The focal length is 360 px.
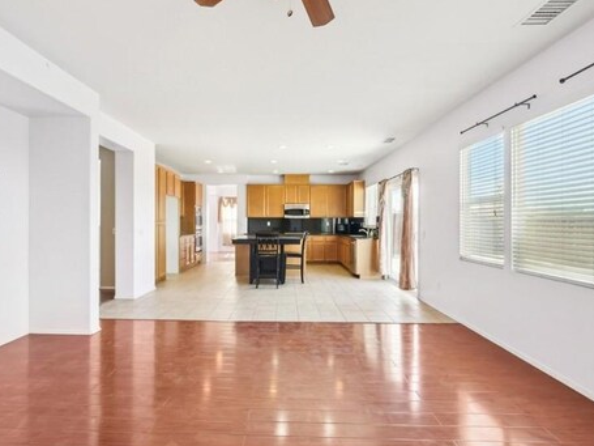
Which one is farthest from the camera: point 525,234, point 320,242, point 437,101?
point 320,242

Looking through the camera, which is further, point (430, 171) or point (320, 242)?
point (320, 242)

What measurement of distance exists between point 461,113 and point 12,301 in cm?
544

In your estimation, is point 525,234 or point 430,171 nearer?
point 525,234

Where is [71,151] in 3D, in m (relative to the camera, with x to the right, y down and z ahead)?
(-2.43, -0.77, 3.72)

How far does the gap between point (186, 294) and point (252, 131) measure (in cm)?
291

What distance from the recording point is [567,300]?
9.28ft

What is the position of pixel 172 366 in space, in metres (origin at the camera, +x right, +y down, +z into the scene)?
(-1.07, 1.22, 3.05)

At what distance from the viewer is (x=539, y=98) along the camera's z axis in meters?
3.08

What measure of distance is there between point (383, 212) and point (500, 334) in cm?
417

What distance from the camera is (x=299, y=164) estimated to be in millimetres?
8571

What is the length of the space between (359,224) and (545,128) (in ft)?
23.2

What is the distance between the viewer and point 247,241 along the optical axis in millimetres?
7018

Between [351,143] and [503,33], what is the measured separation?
3704mm

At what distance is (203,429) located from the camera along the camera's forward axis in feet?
7.07

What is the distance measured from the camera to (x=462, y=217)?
14.7 feet

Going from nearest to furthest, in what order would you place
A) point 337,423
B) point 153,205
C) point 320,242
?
point 337,423 < point 153,205 < point 320,242

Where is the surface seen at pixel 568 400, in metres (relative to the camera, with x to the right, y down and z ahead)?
(1.87, 1.22, 2.62)

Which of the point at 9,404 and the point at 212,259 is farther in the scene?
the point at 212,259

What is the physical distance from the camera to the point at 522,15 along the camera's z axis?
2465mm

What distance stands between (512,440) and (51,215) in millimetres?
4391

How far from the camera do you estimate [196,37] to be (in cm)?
264

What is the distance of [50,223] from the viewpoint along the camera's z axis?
12.3 ft
